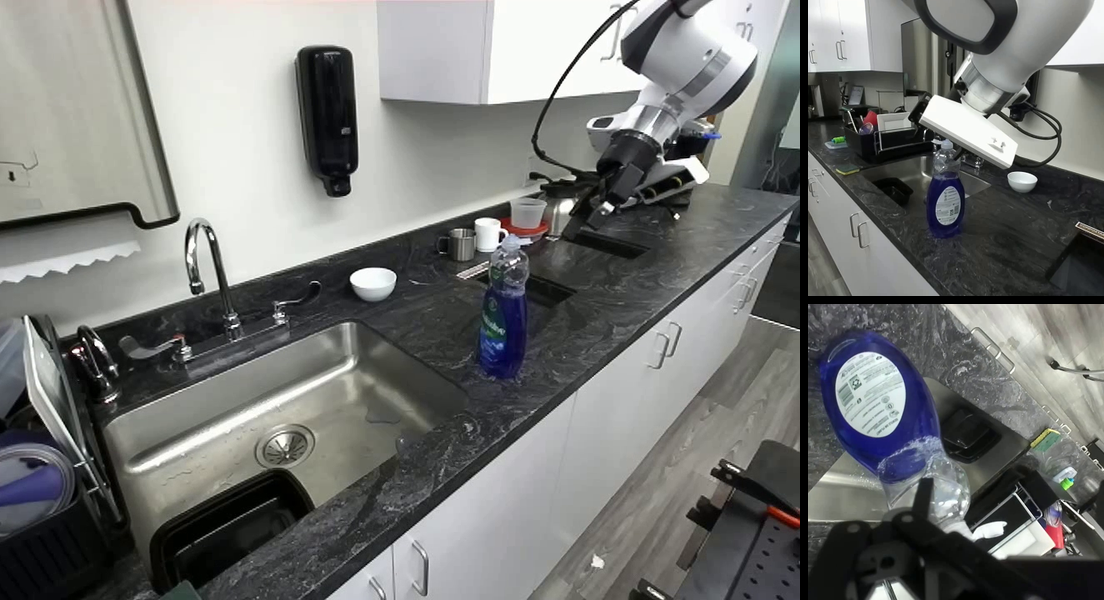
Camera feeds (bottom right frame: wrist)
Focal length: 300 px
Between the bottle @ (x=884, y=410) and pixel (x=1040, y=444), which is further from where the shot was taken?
Pixel (x=1040, y=444) is farther.
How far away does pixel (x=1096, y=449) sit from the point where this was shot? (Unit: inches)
Roughly 163.3 inches from the viewpoint.
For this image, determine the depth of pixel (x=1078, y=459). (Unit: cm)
Around 120.2 centimetres.
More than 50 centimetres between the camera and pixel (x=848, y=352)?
nope
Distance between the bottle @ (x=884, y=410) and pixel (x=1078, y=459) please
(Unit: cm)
Around 107.9 centimetres.
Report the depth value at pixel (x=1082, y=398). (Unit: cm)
300.0 centimetres from the camera.
